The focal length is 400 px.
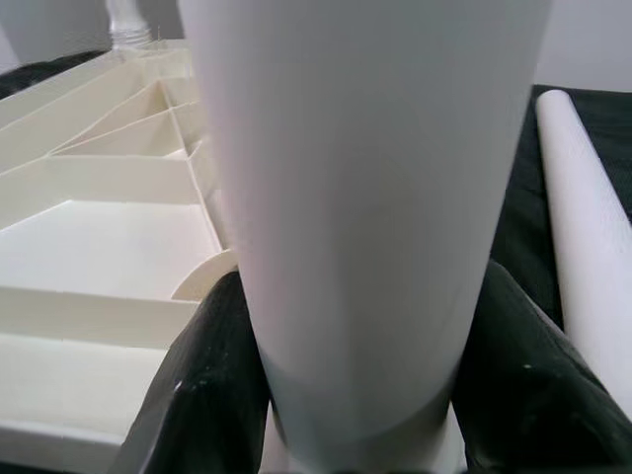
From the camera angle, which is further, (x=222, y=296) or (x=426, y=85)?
(x=222, y=296)

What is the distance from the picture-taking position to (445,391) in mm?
65

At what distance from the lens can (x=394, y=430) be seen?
0.064m

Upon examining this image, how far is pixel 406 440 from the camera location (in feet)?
0.218

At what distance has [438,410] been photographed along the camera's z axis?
67 mm

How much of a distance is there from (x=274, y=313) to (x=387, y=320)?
0.016 metres

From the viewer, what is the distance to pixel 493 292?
2.53 inches

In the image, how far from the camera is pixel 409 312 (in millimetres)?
53

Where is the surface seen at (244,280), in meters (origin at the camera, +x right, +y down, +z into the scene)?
(-0.011, 0.007, 0.061)

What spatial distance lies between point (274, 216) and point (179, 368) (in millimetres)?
27

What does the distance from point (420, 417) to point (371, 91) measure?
5.1 cm

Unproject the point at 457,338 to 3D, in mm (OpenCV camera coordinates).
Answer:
(21, 16, 60)

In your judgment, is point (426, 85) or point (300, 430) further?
point (300, 430)

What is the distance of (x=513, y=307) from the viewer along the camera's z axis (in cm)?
6.2

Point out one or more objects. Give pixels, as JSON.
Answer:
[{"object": "leg", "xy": [366, 198]}]

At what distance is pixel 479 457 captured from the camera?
0.209 feet
